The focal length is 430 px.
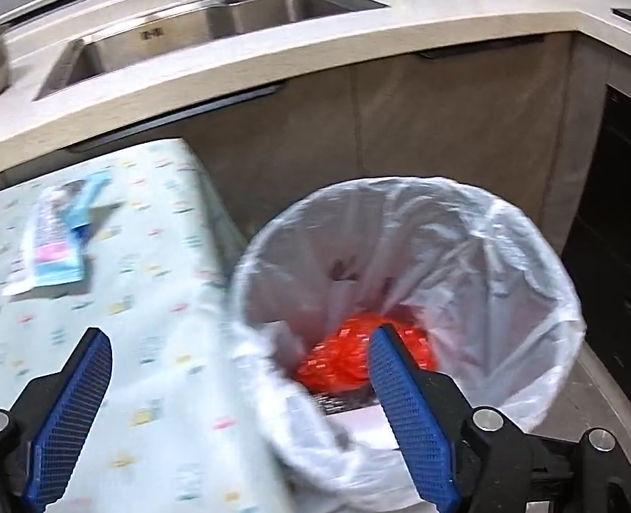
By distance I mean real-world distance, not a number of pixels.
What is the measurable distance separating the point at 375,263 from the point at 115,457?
1.005 feet

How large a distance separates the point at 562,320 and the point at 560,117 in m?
0.701

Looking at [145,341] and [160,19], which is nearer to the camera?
[145,341]

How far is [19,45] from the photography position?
756 millimetres

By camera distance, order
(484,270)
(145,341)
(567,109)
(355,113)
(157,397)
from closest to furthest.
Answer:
(157,397) < (145,341) < (484,270) < (355,113) < (567,109)

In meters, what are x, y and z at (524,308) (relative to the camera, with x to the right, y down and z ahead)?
(0.176, 0.045, 0.330)

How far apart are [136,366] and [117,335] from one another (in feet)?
0.109

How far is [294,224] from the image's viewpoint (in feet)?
1.117

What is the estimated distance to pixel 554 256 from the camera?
0.294 m

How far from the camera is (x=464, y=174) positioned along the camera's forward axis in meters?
0.769

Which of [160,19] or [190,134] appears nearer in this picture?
[190,134]

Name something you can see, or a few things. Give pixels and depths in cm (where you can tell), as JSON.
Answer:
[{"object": "red wrapper", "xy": [342, 347], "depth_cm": 45.9}, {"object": "clear liner", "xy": [411, 305]}]

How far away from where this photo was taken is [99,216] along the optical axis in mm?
380

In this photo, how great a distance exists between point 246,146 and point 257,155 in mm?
24

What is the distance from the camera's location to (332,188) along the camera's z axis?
35.2 cm

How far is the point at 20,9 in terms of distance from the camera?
28.75 inches

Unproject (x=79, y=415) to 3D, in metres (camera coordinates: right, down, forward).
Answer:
(-0.053, 0.038, 0.085)

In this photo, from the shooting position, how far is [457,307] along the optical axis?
0.425 m
